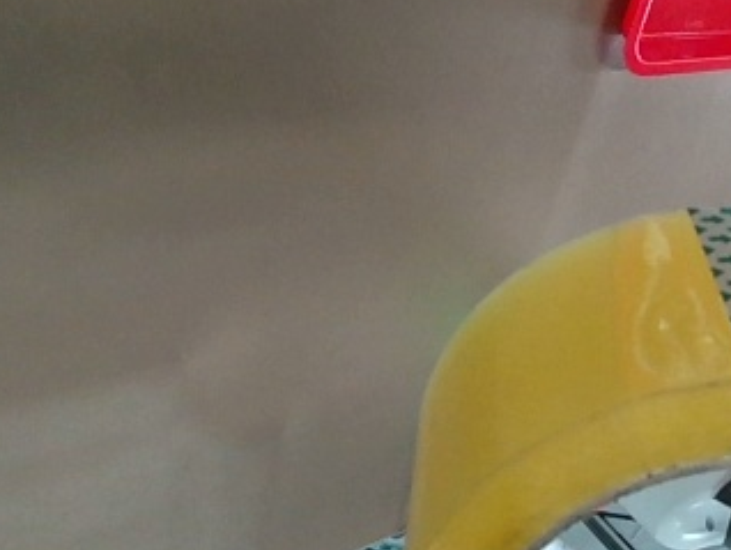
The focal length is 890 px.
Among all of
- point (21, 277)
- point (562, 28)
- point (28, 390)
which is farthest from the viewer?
point (562, 28)

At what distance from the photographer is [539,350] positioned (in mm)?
138

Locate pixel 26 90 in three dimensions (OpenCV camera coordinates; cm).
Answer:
(-18.2, -10.1, 52.0)

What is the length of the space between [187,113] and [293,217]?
0.413 ft

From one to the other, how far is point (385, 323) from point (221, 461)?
18.2 centimetres

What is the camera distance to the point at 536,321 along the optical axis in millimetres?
146

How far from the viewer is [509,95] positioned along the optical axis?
719 mm

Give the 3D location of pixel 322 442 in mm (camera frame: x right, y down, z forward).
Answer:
(-38, 158, 856)

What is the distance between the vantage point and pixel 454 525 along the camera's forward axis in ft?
0.431

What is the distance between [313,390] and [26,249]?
0.300 meters

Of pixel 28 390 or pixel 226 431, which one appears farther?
pixel 226 431

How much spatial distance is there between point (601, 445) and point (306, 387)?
0.684 metres

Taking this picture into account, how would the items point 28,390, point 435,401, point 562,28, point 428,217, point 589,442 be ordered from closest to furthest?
1. point 589,442
2. point 435,401
3. point 28,390
4. point 562,28
5. point 428,217

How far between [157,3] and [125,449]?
1.163ft

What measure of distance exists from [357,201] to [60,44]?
0.253 meters

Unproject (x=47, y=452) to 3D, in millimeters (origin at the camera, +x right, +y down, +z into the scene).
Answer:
(-224, 127, 681)

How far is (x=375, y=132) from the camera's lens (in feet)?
2.192

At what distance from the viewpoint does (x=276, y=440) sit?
817 mm

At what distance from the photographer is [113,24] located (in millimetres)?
522

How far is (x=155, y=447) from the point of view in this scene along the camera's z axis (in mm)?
739

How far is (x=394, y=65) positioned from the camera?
0.641 meters

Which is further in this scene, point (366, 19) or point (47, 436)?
point (47, 436)

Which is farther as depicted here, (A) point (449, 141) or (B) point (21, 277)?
(A) point (449, 141)
